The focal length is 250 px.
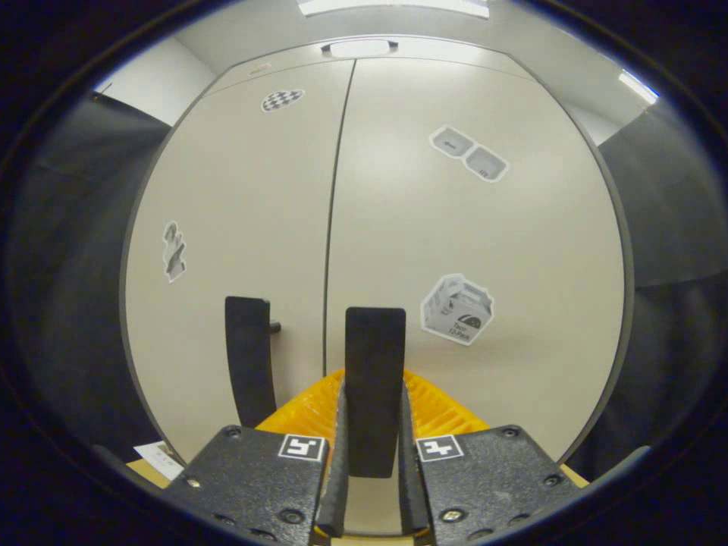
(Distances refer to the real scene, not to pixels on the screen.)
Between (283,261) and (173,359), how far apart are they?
0.17 metres

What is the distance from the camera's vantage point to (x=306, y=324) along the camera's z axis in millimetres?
161

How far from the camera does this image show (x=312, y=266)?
0.542 feet

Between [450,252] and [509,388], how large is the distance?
0.406ft

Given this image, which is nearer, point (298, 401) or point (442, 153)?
point (298, 401)

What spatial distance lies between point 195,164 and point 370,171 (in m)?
0.20

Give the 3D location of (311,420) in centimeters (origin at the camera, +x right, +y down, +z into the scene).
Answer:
(-2.2, 6.9, 8.2)

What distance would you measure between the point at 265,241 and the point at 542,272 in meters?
0.21

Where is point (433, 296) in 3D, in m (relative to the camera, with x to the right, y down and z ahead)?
(0.045, 0.017, 0.151)

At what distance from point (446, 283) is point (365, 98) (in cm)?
21.1

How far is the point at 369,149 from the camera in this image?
0.559 feet

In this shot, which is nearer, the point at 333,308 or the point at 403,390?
the point at 403,390

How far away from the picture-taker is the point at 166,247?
185 millimetres

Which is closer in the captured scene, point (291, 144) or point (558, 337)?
point (558, 337)

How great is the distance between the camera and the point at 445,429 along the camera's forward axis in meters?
0.07

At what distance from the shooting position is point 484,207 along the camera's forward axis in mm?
153

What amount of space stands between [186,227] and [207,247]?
42 mm

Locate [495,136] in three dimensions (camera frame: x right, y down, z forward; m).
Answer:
(0.114, -0.138, 0.158)

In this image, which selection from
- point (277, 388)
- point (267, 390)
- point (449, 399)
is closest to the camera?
point (449, 399)

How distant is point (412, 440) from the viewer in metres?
0.06

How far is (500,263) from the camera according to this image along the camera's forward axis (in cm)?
14.7

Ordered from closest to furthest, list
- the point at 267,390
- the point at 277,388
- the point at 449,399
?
the point at 449,399
the point at 267,390
the point at 277,388

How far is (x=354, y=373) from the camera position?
0.11 meters
